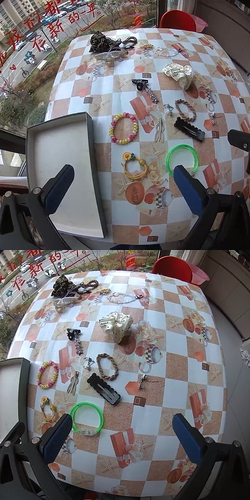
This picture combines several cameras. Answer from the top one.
> In three-dimensional space, how far apart are the shallow grey tray seen at (91, 154) and pixel (126, 55)?
A: 33.2cm
B: 20.2cm
A
> How far from the camera would you say the shallow grey tray seen at (91, 154) is?
A: 12.1cm
B: 6.2cm
C: 23.4cm
C
> Distance from camera: which is greater, pixel (126, 55) or pixel (117, 171)?
A: pixel (126, 55)
B: pixel (117, 171)
A
> How do pixel (171, 209) and pixel (224, 130) compare, which is closer to the camera?
A: pixel (224, 130)
B: pixel (171, 209)
B
> Depth order question: does pixel (175, 124) come after pixel (95, 55) going away from the camera?
A: Yes
B: No
B
> Give me the depth of pixel (174, 164).
A: 23.6cm
B: 5.0cm
C: 10.8cm
A
